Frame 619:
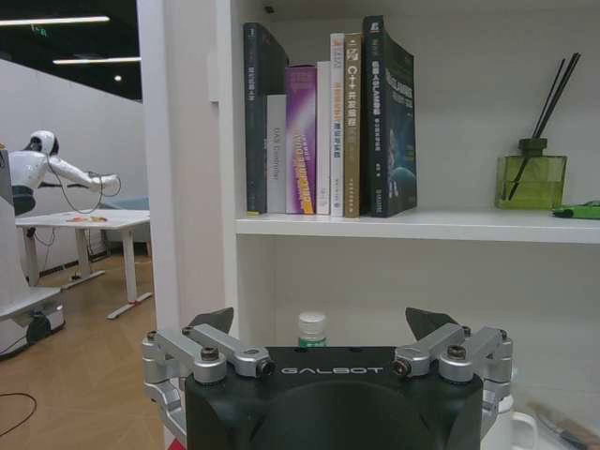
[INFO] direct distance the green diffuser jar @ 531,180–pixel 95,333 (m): 2.81
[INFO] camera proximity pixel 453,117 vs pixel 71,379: pixel 453,117
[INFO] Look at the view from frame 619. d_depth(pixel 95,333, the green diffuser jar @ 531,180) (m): 1.98
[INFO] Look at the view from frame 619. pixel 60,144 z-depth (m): 4.00
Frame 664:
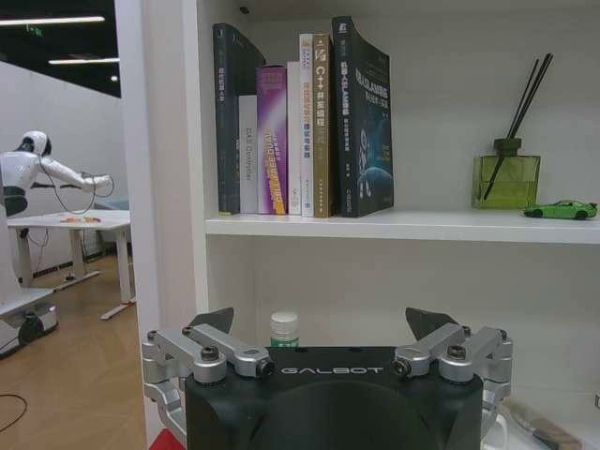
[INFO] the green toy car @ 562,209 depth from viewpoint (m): 0.48
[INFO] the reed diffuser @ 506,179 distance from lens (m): 0.60
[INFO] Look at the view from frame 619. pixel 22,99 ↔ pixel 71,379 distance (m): 3.03
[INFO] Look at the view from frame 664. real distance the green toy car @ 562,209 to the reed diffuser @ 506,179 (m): 0.13
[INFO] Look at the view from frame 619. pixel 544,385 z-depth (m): 0.69
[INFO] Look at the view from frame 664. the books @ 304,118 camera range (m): 0.49
